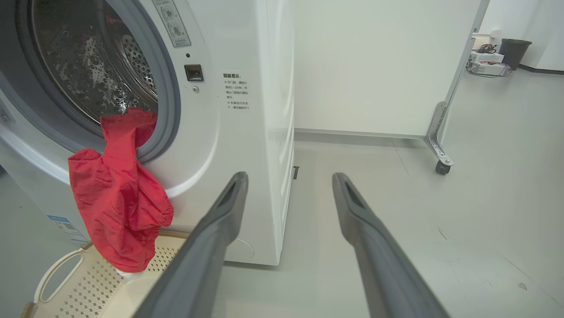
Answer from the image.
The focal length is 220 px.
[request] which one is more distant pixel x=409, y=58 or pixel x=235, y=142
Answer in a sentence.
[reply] Pixel x=409, y=58, it's more distant.
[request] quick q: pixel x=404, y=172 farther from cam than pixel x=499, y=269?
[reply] Yes
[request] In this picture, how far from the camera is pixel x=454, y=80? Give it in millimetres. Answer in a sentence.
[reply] It's about 788 mm away.
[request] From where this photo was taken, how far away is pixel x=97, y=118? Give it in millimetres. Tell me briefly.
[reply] About 456 mm from the camera.
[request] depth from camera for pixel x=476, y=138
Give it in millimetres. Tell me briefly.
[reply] 1020 mm.
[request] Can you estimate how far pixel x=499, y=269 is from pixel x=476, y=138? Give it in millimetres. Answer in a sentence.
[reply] I'd say 753 mm.
